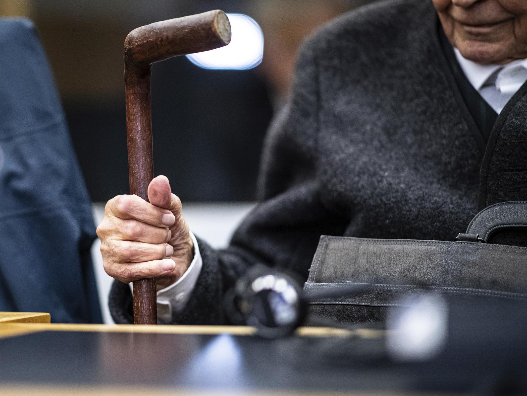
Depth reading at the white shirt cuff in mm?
820
